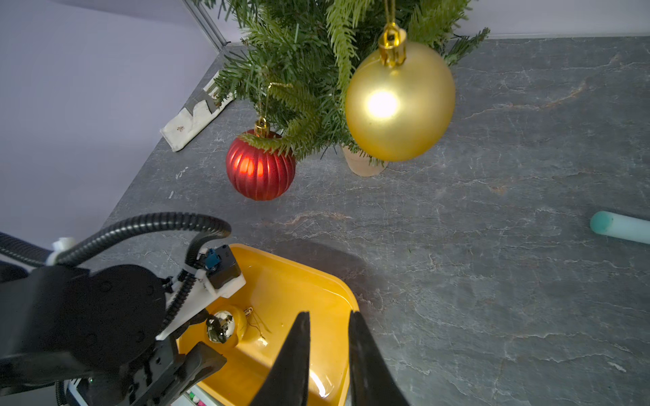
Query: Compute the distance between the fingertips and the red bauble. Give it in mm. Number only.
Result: 120
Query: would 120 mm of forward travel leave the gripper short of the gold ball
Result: no
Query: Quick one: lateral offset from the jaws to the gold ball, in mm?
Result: right by 34
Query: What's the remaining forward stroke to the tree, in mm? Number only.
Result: 141
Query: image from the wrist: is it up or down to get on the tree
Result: up
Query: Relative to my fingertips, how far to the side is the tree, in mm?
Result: left by 16
